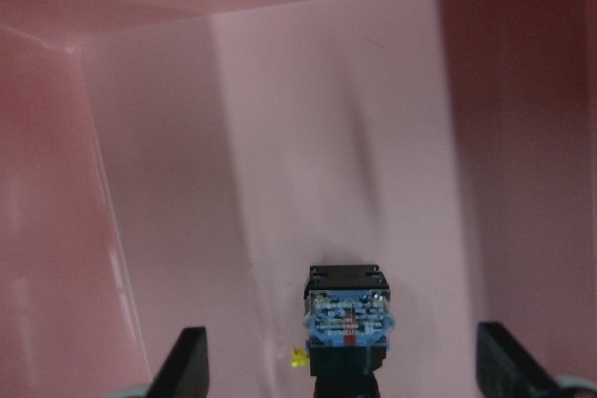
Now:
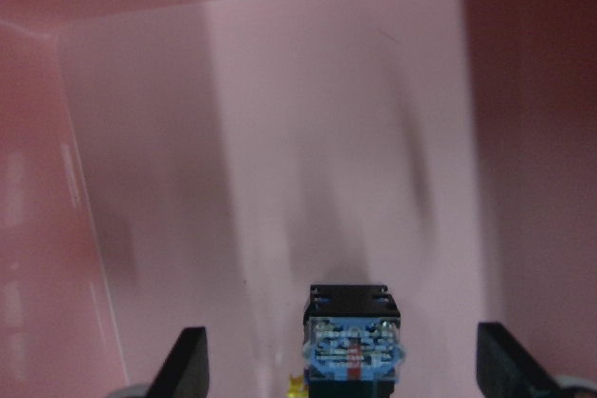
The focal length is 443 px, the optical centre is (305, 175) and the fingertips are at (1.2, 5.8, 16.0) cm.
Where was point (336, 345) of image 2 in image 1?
[334, 315]
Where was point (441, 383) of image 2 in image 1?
[429, 352]
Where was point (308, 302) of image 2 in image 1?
[308, 280]
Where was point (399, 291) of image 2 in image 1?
[389, 271]
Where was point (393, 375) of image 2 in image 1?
[384, 341]
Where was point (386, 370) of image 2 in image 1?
[378, 337]
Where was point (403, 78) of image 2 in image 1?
[389, 80]
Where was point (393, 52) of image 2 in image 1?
[379, 56]
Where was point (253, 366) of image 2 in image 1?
[259, 340]
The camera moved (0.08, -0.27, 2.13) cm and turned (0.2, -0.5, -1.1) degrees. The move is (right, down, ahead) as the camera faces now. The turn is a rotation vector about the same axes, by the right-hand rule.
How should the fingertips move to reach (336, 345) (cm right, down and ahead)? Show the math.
Match in image 1: (334, 315)
Lens distortion: small
Without the rotation = (334, 315) rotated by (-0.2, 0.5, 1.1) degrees = (335, 317)
Parallax in y = 317 - 345 = -28 px
Pixels from centre = 317 - 175 = 142 px
Depth = (focal length * move down - pixels from centre * move ahead) / parallax = (443 * (-0.27) - 142 * 2.13) / (-28) = (-119.61 - 302.46) / (-28) = -422.07 / (-28) = 15.1 cm
Right of the camera = (x - centre x) * depth / focal length = (336 - 305) * 15.1 / 443 = 1.1 cm
Down from the camera = (y - centre y) * depth / focal length = (345 - 175) * 15.1 / 443 = 5.8 cm
Offset = (right, down, depth) - fingertips = (1.1, 5.8, 15.1) - (1.2, 5.8, 16.0) = (-0.1, 0.0, -0.9) cm
Is that point where the fingertips would close? yes
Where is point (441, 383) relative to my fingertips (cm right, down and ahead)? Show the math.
Match in image 1: (429, 352)
Lens distortion: small
Without the rotation = (429, 352) rotated by (-0.2, 0.5, 1.1) degrees = (430, 357)
Parallax in y = 357 - 383 = -26 px
Pixels from centre = 357 - 175 = 182 px
Depth = (focal length * move down - pixels from centre * move ahead) / parallax = (443 * (-0.27) - 182 * 2.13) / (-26) = (-119.61 - 387.66) / (-26) = -507.27 / (-26) = 19.5 cm
Right of the camera = (x - centre x) * depth / focal length = (441 - 305) * 19.5 / 443 = 6.0 cm
Down from the camera = (y - centre y) * depth / focal length = (383 - 175) * 19.5 / 443 = 9.2 cm
Offset = (right, down, depth) - fingertips = (6.0, 9.2, 19.5) - (1.2, 5.8, 16.0) = (4.8, 3.4, 3.5) cm
Is that point where the fingertips would close? no
